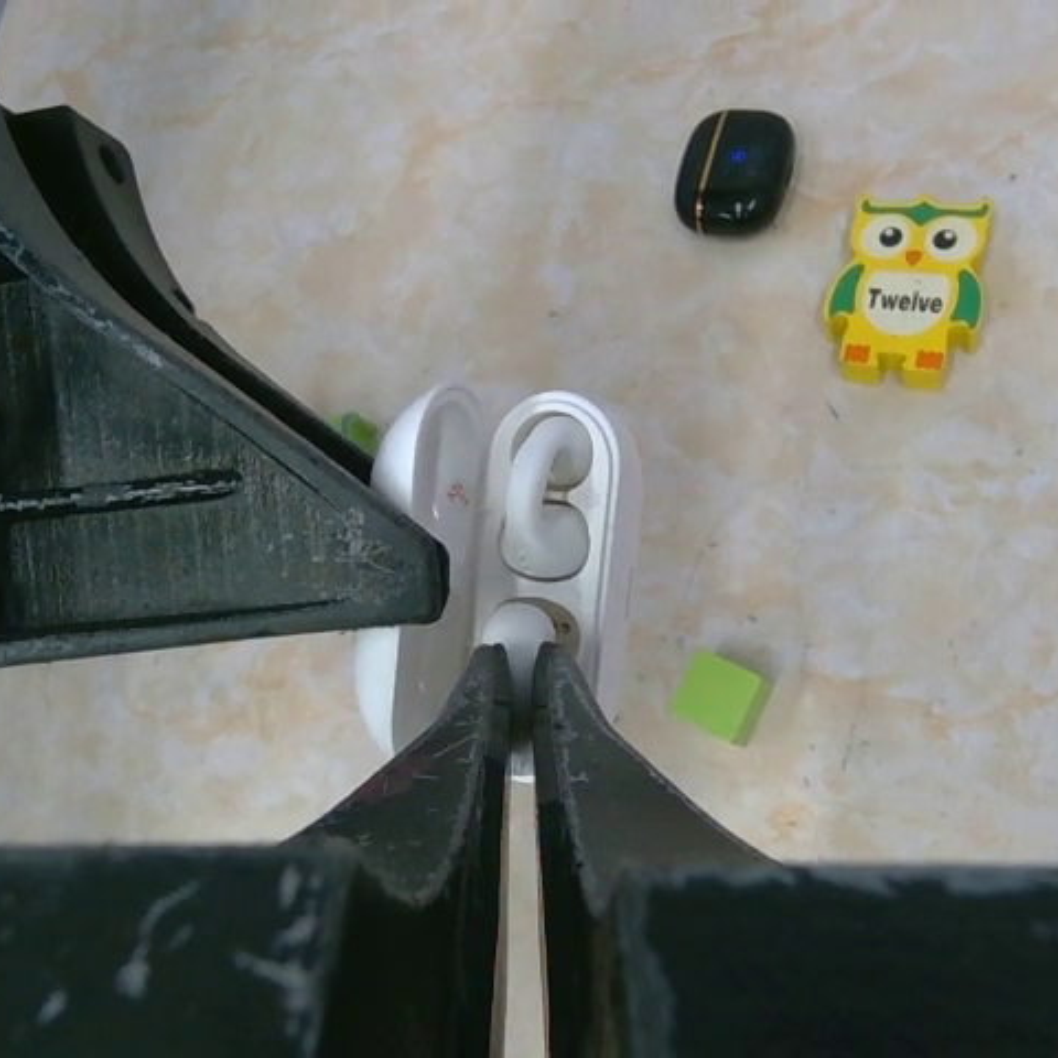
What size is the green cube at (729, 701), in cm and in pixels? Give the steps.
True size ≈ 2.7 cm
Opposite edges: (684, 681), (759, 714)
Apparent size = √((759 - 684)² + (714 - 681)²) = 82 px
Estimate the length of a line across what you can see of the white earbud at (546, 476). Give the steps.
True size ≈ 2.7 cm
Opposite edges: (544, 580), (548, 417)
Apparent size = √((548 - 544)² + (580 - 417)²) = 163 px
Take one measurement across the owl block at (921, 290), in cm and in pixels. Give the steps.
True size ≈ 5.1 cm
Opposite edges: (833, 283), (981, 296)
Apparent size = √((981 - 833)² + (296 - 283)²) = 149 px
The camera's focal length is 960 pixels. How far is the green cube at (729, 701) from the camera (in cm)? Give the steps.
Depth = focal length · true size / apparent size = 960 · 2.7 / 82 = 31.6 cm
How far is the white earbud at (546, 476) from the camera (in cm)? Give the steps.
Depth = focal length · true size / apparent size = 960 · 2.7 / 163 = 15.9 cm
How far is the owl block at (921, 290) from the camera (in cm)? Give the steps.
Depth = focal length · true size / apparent size = 960 · 5.1 / 149 = 32.9 cm
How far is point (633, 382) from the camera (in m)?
0.40
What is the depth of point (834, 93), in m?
0.40
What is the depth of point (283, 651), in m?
0.43
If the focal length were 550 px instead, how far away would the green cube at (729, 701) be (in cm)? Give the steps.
Depth = focal length · true size / apparent size = 550 · 2.7 / 82 = 18.1 cm
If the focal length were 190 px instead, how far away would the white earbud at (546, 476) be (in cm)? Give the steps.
Depth = focal length · true size / apparent size = 190 · 2.7 / 163 = 3.1 cm
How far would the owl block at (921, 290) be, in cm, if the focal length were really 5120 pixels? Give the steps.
Depth = focal length · true size / apparent size = 5120 · 5.1 / 149 = 175.2 cm
